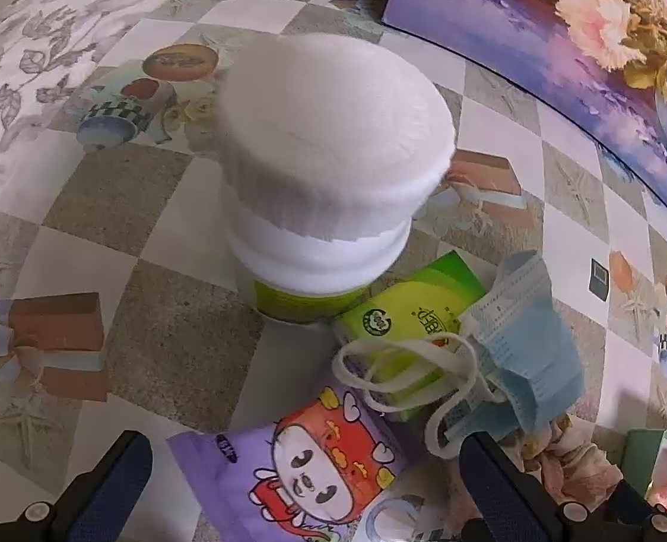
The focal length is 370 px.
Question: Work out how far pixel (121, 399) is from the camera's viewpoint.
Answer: approximately 130 millimetres

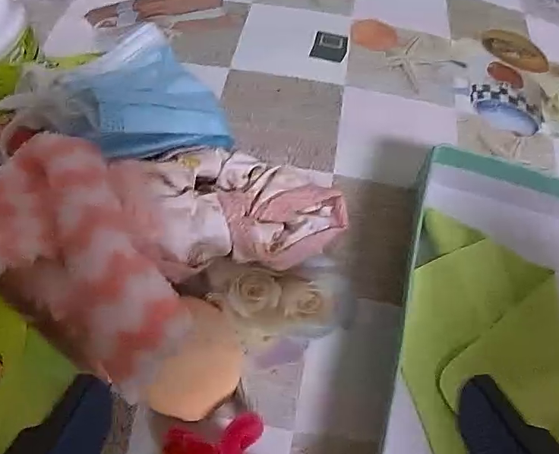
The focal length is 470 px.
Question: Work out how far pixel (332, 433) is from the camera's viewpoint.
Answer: approximately 179 millimetres

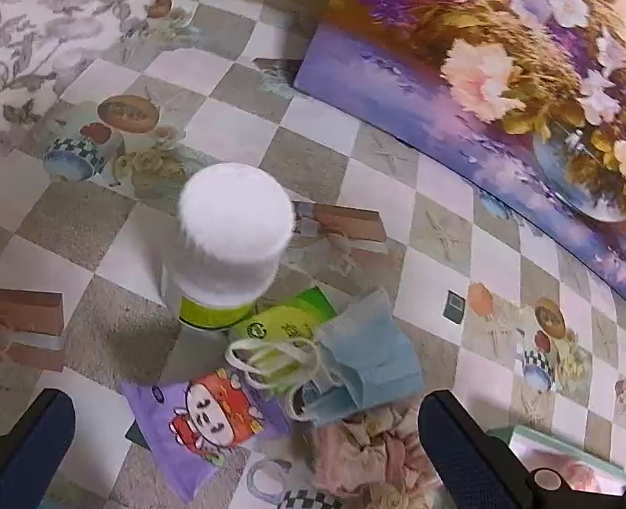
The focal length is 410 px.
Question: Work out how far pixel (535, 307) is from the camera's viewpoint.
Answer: approximately 359 millimetres

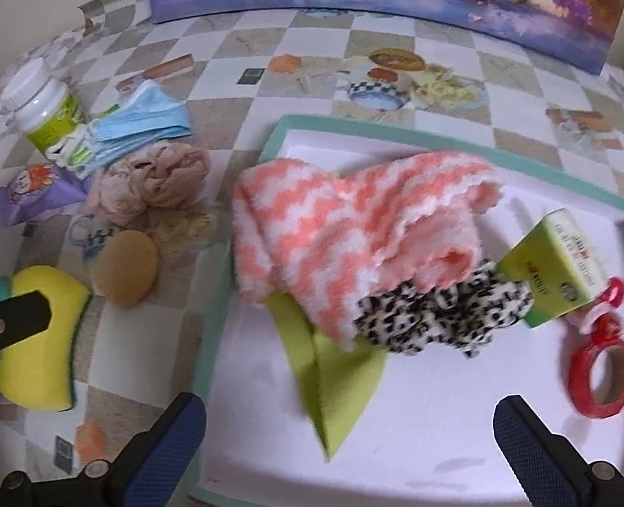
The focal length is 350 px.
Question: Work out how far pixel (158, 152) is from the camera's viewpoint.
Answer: approximately 226 millimetres

